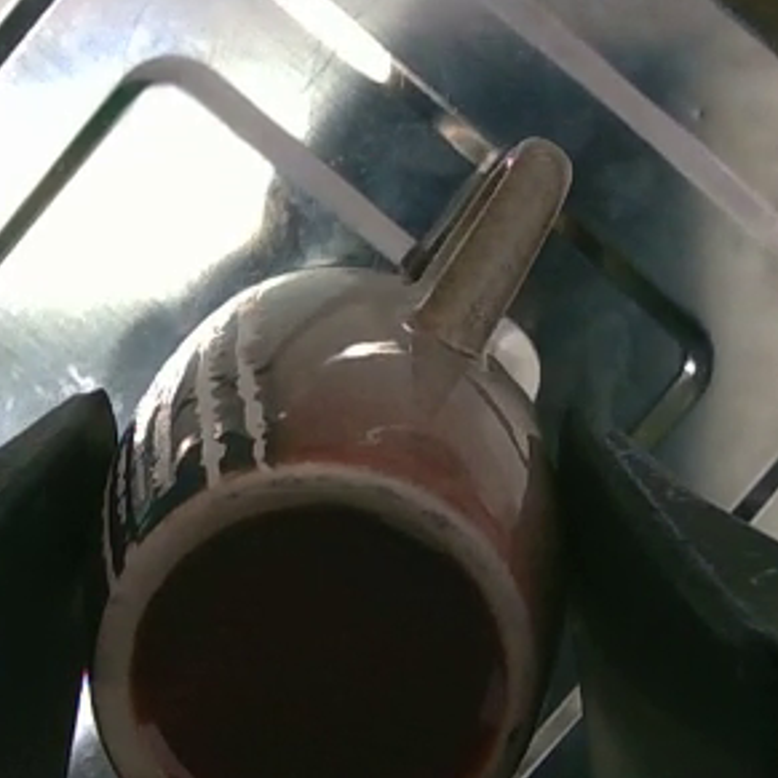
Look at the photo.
Which of the handle at 482,263 or the mug at 327,629 is the shorter distance from the camera? -> the mug
Hey, how wide's the handle at 482,263? -> about 11 mm
